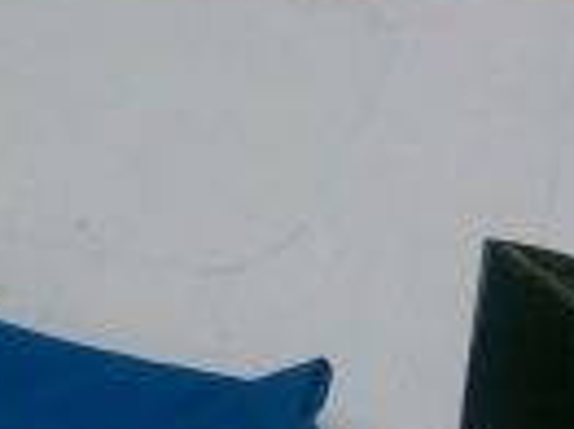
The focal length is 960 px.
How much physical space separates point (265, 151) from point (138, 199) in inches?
2.01

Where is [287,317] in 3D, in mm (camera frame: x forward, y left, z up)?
(291, 1, -31)

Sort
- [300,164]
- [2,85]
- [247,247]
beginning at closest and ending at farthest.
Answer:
[247,247]
[300,164]
[2,85]

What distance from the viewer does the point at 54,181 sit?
1.151 ft

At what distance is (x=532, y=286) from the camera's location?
0.330ft

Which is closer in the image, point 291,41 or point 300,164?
point 300,164

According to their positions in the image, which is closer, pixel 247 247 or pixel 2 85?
pixel 247 247

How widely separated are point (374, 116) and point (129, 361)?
0.148m

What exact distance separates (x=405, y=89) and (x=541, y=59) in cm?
5.4

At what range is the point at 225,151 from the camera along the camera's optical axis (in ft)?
1.181

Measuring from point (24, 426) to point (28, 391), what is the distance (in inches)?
0.45

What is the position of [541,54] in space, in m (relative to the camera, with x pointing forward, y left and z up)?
(0.395, -0.094, 0.060)

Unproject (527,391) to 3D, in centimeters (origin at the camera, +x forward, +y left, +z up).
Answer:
(10.1, -2.4, -1.8)

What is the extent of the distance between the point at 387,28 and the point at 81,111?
13.3 cm

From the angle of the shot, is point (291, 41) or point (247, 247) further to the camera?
point (291, 41)

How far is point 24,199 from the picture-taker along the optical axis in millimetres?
344

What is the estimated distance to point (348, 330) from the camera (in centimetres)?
28.6

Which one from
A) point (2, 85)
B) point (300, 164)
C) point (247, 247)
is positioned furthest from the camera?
point (2, 85)

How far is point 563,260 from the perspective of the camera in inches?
4.18

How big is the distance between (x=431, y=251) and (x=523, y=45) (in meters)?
0.128

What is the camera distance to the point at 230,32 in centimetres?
42.7

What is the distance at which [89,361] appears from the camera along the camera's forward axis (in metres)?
0.270

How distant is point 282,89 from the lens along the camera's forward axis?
1.276ft
